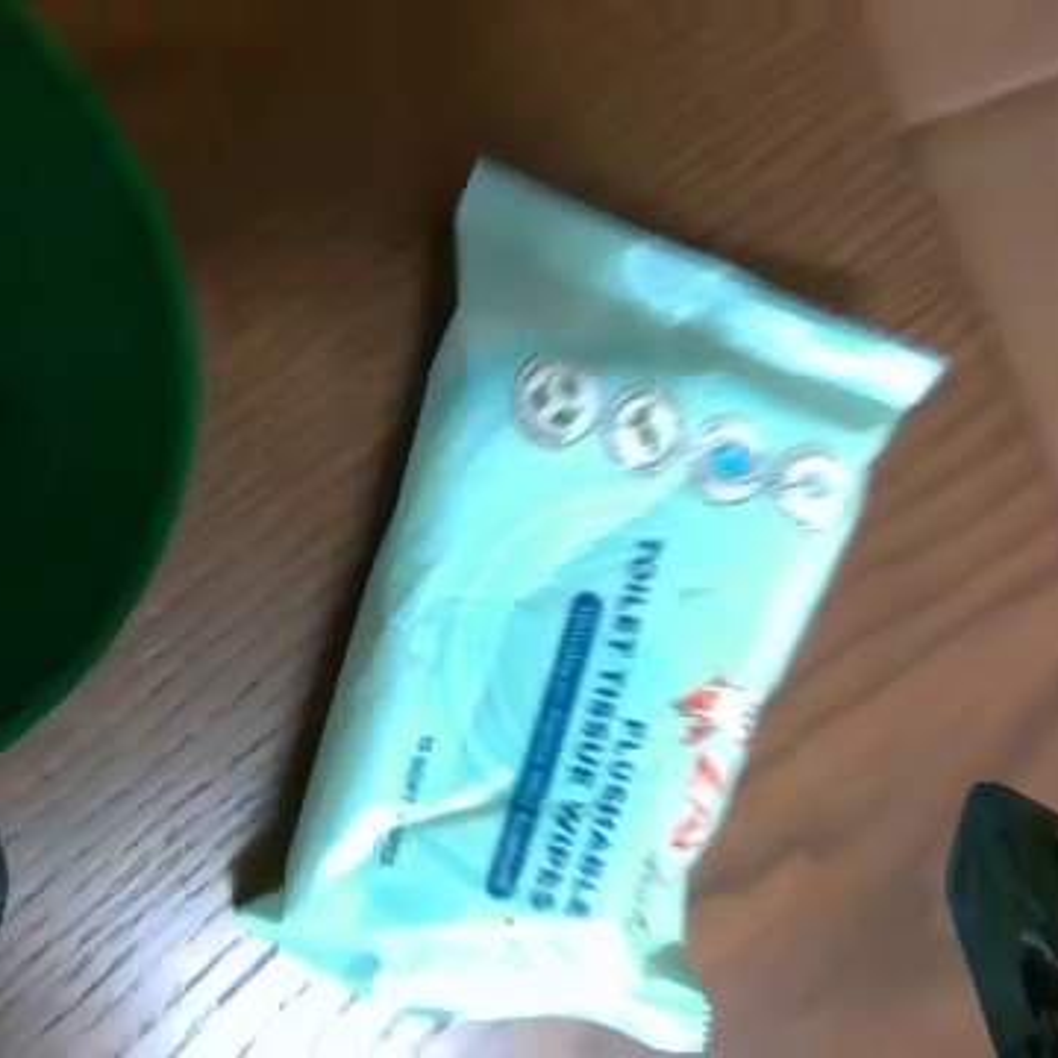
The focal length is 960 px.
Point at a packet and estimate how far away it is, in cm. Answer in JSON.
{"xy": [659, 409], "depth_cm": 15.6}
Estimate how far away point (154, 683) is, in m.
0.155
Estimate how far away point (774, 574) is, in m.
0.160
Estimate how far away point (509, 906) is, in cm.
15.5
